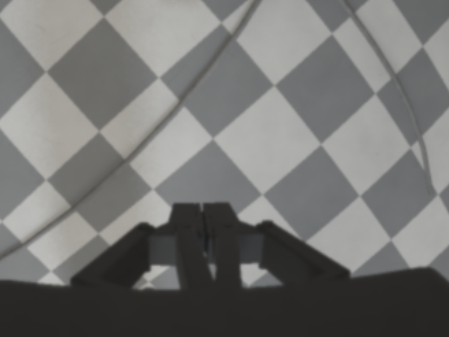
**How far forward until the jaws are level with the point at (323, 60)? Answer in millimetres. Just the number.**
94

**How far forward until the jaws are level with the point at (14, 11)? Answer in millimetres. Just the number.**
93

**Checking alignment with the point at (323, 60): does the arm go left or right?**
right

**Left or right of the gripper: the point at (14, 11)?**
left

